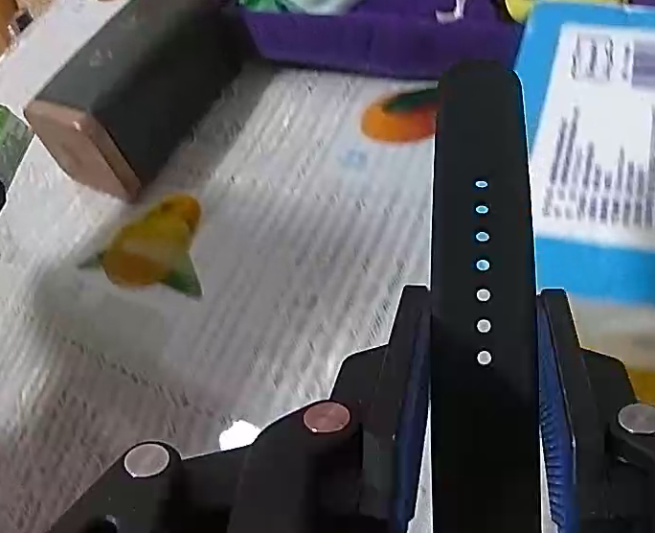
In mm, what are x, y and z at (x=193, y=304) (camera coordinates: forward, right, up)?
(283, -65, -20)

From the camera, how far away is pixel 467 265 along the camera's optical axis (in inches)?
4.45

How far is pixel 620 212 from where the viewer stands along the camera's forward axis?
0.177 m

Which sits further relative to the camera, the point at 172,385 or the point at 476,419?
the point at 172,385

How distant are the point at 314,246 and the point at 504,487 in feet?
0.633

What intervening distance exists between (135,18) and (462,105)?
0.924 ft

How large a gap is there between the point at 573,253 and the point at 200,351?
0.557 ft

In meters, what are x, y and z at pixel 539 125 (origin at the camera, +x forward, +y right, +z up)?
(0.205, 0.079, 0.052)

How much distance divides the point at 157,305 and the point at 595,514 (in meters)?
0.253

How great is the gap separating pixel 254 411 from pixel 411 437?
6.61 inches

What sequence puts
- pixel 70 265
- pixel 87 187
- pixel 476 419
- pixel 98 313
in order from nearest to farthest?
1. pixel 476 419
2. pixel 98 313
3. pixel 70 265
4. pixel 87 187

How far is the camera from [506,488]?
0.098 metres

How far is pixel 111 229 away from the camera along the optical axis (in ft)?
1.079

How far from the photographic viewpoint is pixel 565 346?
92 mm

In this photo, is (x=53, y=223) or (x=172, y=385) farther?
(x=53, y=223)

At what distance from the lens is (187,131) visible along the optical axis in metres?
0.349

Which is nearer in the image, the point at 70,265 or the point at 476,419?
the point at 476,419

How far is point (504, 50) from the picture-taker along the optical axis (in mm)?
283

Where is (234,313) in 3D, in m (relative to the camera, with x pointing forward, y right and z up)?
(0.273, -0.044, -0.023)

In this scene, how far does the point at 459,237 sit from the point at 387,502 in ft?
0.198

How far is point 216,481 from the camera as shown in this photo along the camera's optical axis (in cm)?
8.1

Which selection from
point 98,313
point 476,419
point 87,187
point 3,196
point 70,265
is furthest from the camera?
point 87,187

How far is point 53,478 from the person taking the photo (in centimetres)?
25.3
